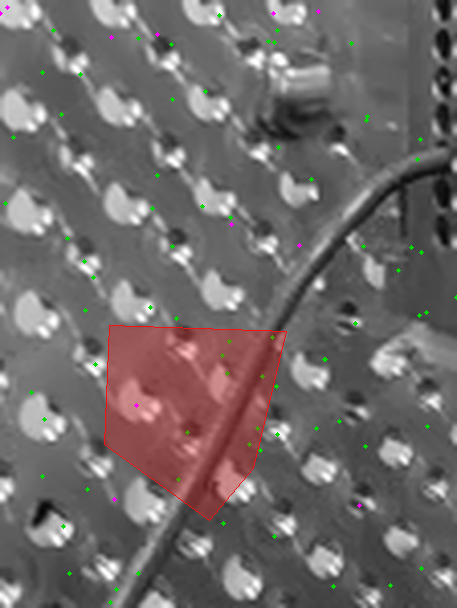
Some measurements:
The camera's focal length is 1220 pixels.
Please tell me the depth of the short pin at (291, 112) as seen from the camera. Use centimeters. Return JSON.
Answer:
{"answer_cm": 25.9}
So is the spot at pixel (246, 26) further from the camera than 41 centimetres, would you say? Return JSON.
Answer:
{"answer": false}
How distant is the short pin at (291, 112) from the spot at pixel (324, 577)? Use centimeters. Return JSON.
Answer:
{"answer_cm": 10.1}
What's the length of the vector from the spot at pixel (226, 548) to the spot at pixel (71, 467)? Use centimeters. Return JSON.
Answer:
{"answer_cm": 3.9}
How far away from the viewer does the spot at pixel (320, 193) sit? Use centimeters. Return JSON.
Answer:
{"answer_cm": 26.8}
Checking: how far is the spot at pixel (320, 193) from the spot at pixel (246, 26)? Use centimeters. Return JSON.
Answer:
{"answer_cm": 4.0}
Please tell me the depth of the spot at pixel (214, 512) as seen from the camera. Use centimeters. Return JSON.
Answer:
{"answer_cm": 26.3}
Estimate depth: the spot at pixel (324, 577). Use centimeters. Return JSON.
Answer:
{"answer_cm": 27.6}
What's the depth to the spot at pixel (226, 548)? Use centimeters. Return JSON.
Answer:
{"answer_cm": 26.5}
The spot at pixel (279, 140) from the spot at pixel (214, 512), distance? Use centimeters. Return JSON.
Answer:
{"answer_cm": 7.9}
